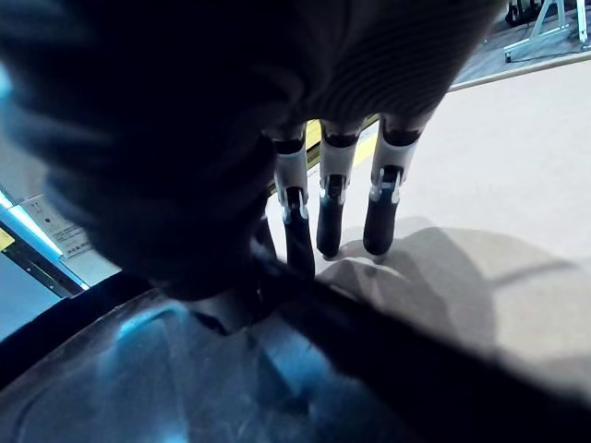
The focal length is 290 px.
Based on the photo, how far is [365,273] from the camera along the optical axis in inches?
4.95

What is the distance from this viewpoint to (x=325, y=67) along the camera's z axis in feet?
0.212

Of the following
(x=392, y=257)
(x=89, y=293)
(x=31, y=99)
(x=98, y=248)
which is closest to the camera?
(x=31, y=99)

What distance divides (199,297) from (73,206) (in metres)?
0.040

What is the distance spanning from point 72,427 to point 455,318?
0.148 meters

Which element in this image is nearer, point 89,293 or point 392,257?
point 392,257

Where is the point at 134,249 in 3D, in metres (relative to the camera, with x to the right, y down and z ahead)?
(-0.036, 0.003, 0.071)

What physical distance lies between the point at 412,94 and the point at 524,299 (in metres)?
0.068

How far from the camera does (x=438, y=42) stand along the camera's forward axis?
6.3 cm

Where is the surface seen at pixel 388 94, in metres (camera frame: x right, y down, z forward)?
(0.029, -0.038, 0.078)

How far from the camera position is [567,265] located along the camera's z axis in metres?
0.090

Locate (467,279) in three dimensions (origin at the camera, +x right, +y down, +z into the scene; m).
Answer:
(0.064, 0.015, 0.101)

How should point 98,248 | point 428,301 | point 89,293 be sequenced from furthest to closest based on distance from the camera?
point 89,293
point 428,301
point 98,248

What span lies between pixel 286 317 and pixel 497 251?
0.264ft

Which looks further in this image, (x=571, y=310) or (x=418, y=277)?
(x=418, y=277)

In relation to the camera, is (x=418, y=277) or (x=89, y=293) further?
(x=89, y=293)

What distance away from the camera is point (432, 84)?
7.5 centimetres

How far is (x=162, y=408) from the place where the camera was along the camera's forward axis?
0.351 feet

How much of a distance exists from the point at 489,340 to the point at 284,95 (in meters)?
0.084

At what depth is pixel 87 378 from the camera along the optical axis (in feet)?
0.454

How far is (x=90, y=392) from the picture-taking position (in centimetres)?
12.9

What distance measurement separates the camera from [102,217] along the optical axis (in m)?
0.064

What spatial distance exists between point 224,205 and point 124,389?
0.335 ft
